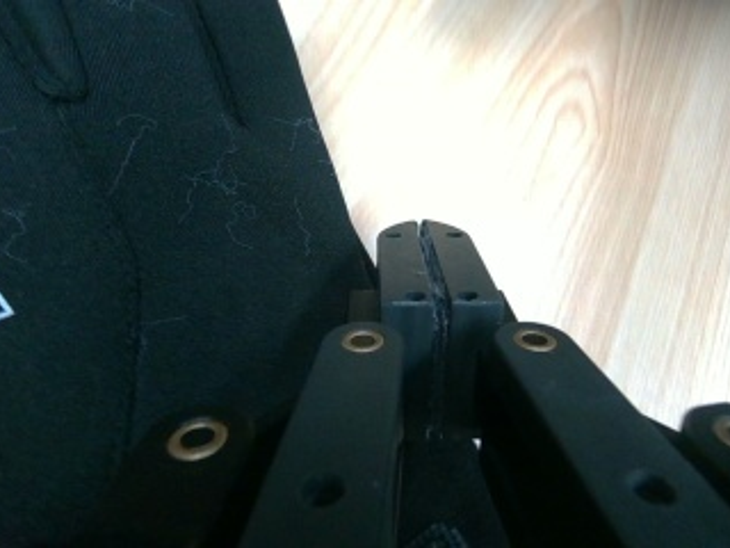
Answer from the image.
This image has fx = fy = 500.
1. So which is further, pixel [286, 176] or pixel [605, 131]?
pixel [605, 131]
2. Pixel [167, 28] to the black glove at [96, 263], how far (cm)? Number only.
5.2
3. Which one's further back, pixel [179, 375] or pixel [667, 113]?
pixel [667, 113]
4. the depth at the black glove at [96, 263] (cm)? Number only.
9.1
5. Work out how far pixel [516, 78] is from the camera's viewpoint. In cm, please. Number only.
14.8
